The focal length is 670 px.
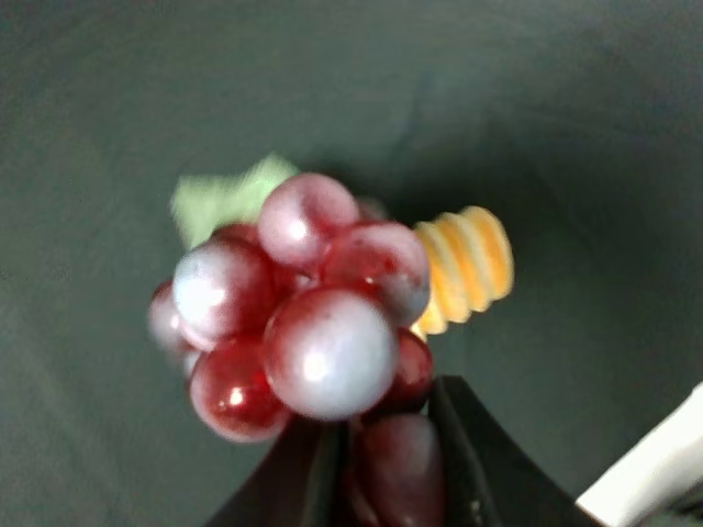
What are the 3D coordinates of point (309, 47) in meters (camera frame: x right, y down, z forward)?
(-0.023, -0.123, 0.386)

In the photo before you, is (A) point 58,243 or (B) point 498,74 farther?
(B) point 498,74

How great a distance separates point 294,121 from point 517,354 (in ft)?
0.652

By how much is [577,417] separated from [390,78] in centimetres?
24.3

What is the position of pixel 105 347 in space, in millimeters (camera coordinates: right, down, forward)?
(-137, 48, 377)

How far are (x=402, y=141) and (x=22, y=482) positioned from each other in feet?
0.949

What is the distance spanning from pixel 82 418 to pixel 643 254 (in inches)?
13.94

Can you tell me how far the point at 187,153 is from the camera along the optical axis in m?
0.379

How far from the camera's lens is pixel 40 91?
36.4cm

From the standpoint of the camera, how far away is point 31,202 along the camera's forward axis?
36.6 centimetres

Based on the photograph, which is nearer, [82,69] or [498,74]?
[82,69]

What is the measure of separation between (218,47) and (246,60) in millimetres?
17

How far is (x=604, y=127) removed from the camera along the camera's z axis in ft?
1.389

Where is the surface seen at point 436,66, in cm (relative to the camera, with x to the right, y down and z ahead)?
(5.2, -11.7, 40.2)

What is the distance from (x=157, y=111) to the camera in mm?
375

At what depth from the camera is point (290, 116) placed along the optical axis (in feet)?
1.270

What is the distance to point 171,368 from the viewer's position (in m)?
0.384

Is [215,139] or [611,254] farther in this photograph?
[611,254]

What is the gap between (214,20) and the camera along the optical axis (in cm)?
37.4

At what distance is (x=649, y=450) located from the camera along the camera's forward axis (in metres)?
0.441

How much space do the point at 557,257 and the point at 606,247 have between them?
34mm
